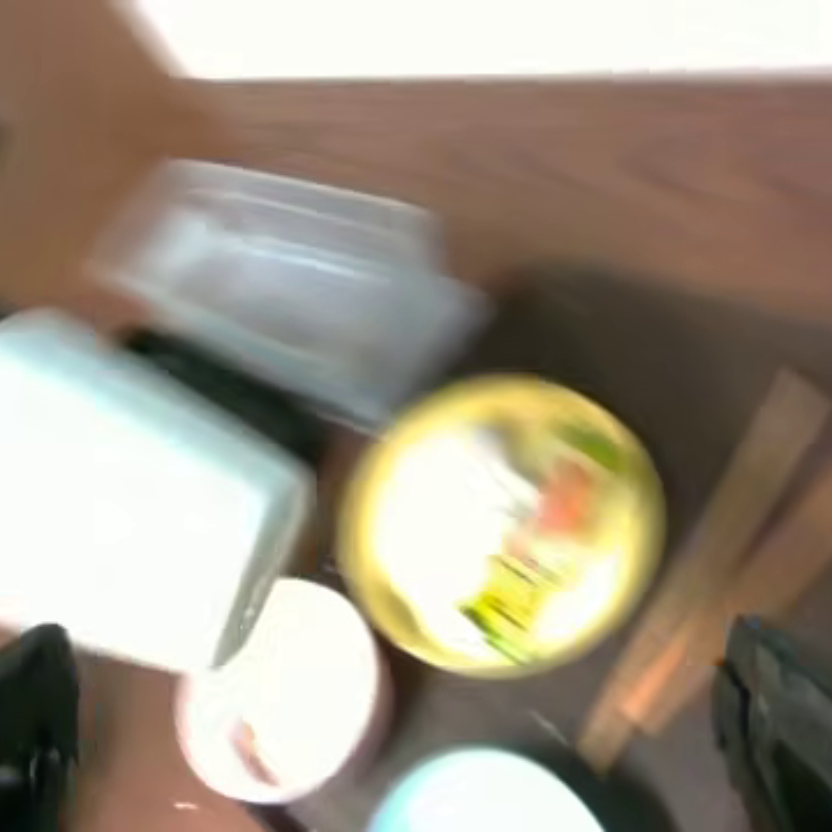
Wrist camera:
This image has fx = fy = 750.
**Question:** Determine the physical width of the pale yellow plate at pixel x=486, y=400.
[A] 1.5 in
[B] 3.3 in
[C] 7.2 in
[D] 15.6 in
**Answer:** C

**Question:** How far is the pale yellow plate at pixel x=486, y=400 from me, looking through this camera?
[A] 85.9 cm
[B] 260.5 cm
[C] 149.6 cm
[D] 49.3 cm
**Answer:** D

